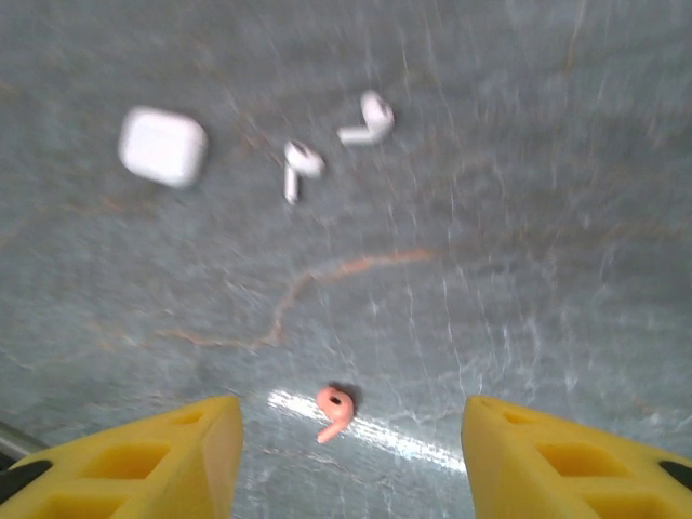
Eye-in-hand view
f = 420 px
<question>Name the horizontal side of the white case at (162,146), as seen in the picture, where the gripper is.
A) right
B) left</question>
<answer>A</answer>
<question>From the white case at (162,146) to the loose pink earbud at (335,412): what is the 3D move in camera-relative left/right, up/down and forward/back?
A) right: 111 mm, down: 152 mm, back: 42 mm
B) right: 111 mm, up: 152 mm, back: 42 mm
C) left: 111 mm, up: 152 mm, back: 42 mm
D) left: 111 mm, down: 152 mm, back: 42 mm</question>
<answer>A</answer>
